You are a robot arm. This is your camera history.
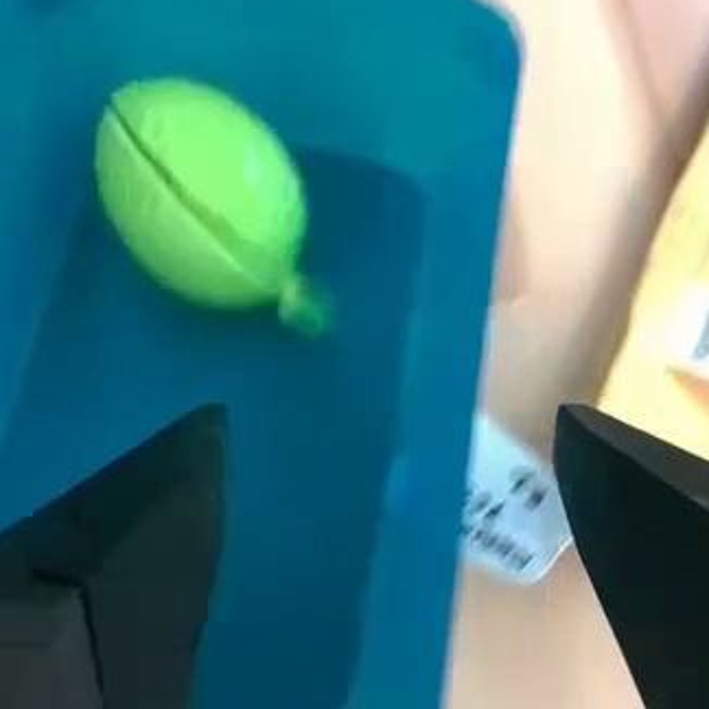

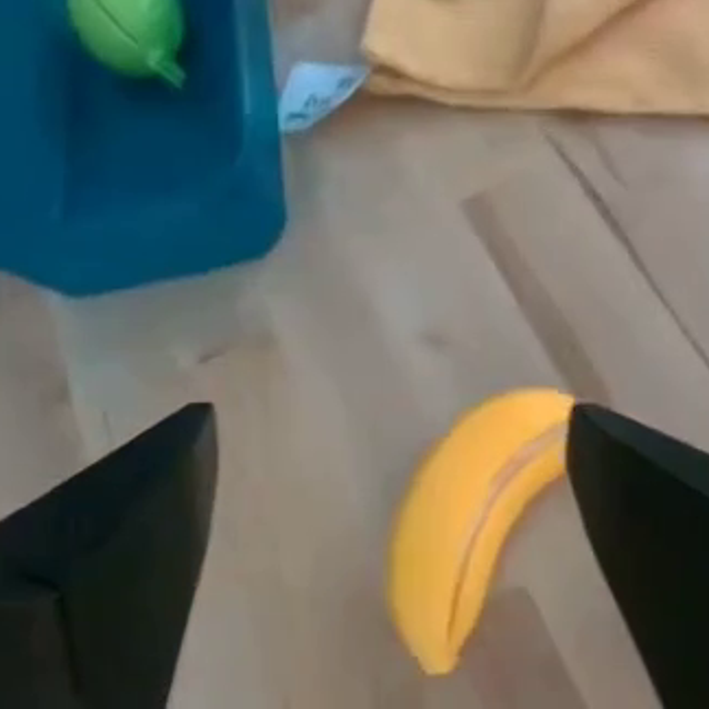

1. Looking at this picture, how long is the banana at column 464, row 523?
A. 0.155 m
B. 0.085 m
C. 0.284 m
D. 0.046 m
B
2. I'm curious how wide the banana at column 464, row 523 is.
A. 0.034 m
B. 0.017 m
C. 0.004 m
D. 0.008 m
A
